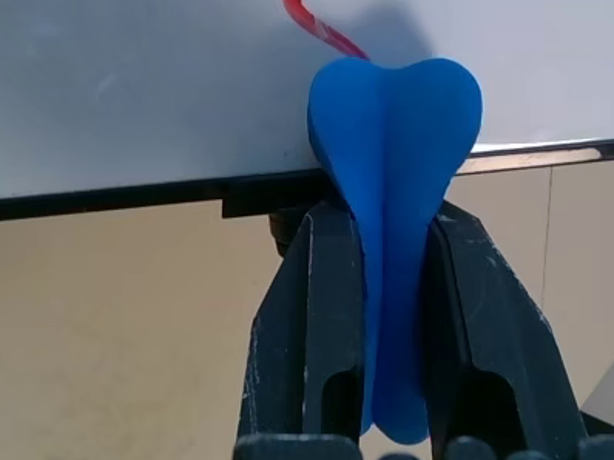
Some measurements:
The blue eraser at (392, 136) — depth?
about 4.3 inches
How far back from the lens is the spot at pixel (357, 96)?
about 4.2 inches
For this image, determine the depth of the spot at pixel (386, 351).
about 4.3 inches
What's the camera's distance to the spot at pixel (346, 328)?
about 3.3 inches
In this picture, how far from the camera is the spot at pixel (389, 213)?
about 4.3 inches
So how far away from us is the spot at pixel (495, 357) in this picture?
about 3.2 inches
